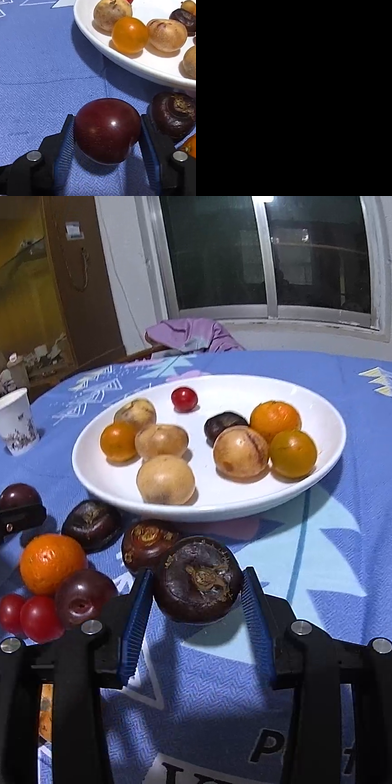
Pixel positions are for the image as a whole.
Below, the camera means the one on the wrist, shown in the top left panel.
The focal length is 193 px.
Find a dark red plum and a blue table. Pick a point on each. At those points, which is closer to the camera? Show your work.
Dark red plum: at (107, 131), depth: about 9.6 cm
Blue table: at (0, 92), depth: about 16.7 cm
Comparison: 9.6 < 16.7
Answer: dark red plum
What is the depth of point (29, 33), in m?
0.237
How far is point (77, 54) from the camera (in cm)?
21.1
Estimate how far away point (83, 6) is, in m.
0.233
